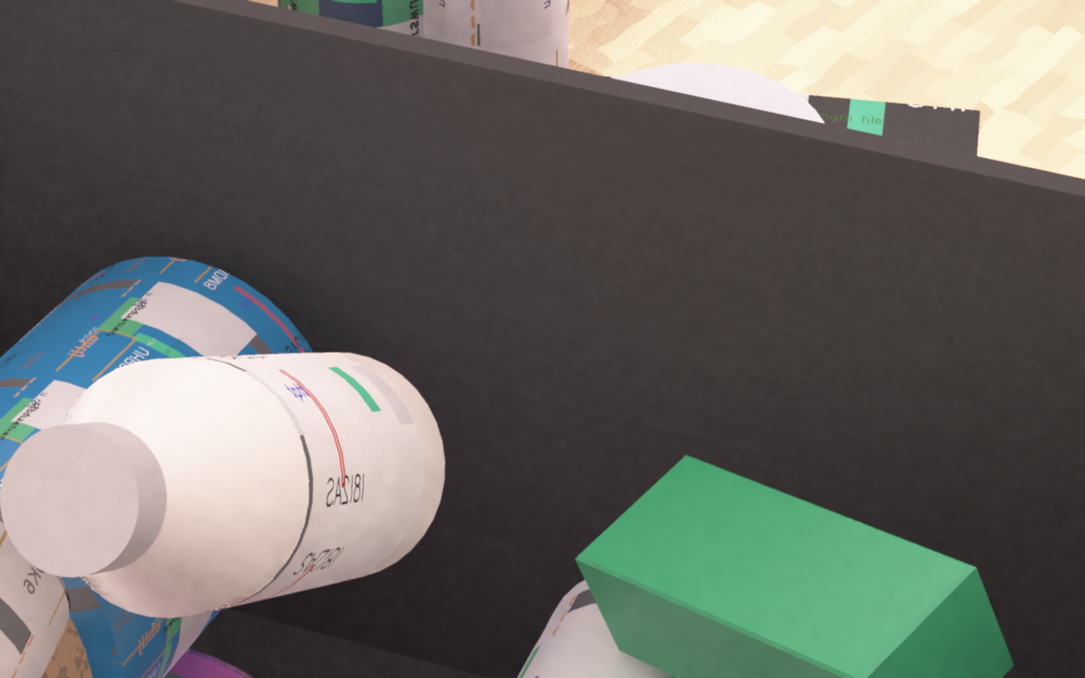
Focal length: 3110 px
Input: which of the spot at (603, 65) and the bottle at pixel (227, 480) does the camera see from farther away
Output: The spot at (603, 65)
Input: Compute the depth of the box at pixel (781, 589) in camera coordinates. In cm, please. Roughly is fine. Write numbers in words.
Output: Sixty-eight centimetres
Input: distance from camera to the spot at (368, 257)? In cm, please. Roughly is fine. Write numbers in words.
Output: Eighty centimetres
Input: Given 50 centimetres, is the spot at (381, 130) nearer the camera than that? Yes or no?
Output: No
